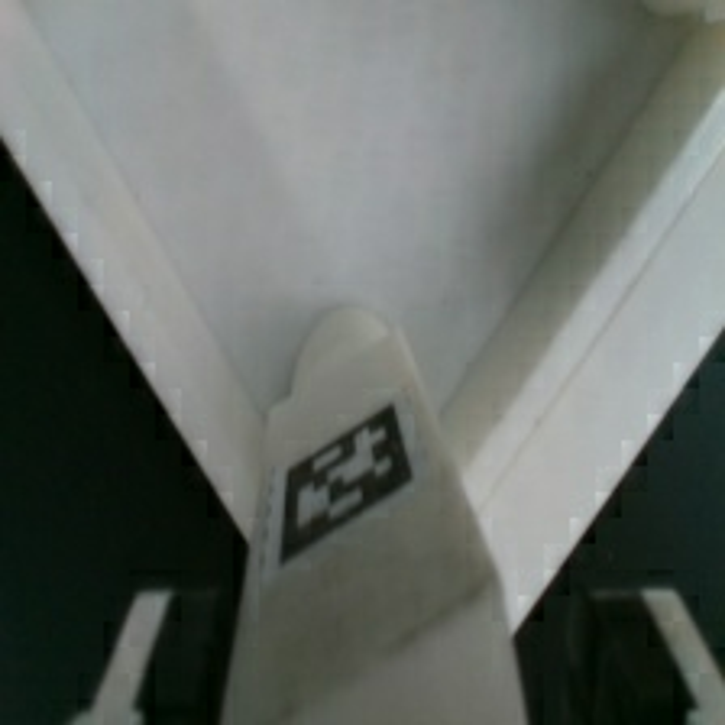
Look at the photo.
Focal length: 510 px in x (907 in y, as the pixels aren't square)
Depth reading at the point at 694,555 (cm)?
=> 16.4 cm
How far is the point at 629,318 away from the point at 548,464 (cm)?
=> 2.7 cm
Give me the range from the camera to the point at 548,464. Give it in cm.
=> 12.5 cm
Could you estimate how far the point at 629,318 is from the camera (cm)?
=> 12.2 cm
